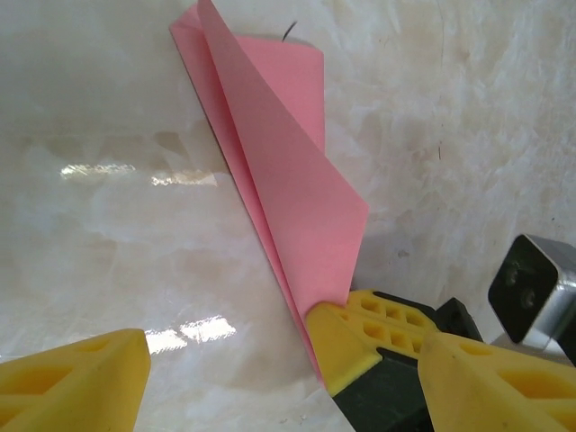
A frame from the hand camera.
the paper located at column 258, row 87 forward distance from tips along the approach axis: 0.09 m
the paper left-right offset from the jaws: Left 0.01 m
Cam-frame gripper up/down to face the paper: Up
